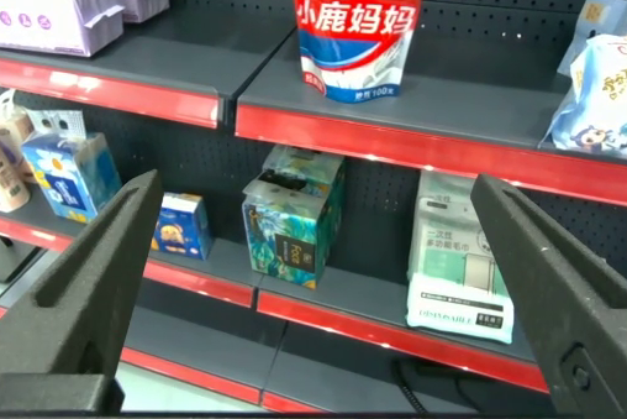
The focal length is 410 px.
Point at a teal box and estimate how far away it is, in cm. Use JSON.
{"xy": [72, 163], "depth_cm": 72.0}
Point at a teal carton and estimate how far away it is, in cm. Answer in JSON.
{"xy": [182, 237], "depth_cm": 74.5}
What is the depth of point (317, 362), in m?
0.987
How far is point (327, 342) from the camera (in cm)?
102.3
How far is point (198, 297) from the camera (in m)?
1.094
